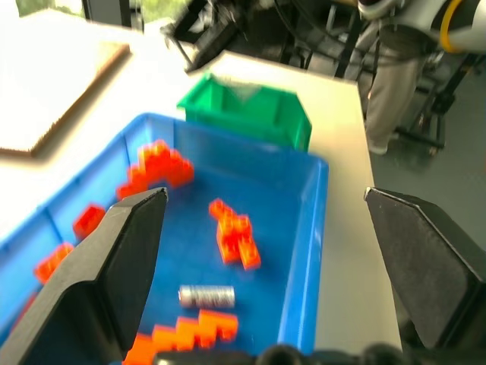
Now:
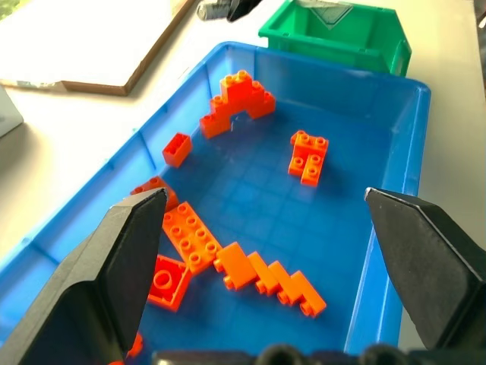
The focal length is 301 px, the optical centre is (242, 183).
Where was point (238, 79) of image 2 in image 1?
[156, 150]
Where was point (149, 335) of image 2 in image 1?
out of view
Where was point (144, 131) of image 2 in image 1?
[51, 206]
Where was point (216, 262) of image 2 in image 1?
hidden
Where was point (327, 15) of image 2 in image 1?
[240, 94]
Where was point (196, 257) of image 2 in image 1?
hidden
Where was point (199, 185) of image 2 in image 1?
hidden
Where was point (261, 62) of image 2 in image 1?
[180, 133]
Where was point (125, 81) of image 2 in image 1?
[32, 146]
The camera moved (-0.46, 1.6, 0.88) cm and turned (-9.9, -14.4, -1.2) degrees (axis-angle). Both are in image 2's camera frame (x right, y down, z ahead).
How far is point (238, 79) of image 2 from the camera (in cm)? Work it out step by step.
Match in image 1: (156, 150)
Lens distortion: small
With the camera's turn undone = (156, 150) rotated by (9.9, 14.4, 1.2) degrees = (234, 97)
Disparity in y = 97 - 79 = 18 px
Pixels from centre = 97 - 183 = -86 px
Depth = (focal length * move down - pixels from centre * move ahead) / disparity = (301 * 1.6 - (-86) * 0.88) / 18 = (481.6 - (-75.68)) / 18 = 557.28 / 18 = 31.0 cm
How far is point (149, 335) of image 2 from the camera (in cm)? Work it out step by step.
Match in image 1: out of view, so can't triangulate
Estimated depth ~ 20.1 cm
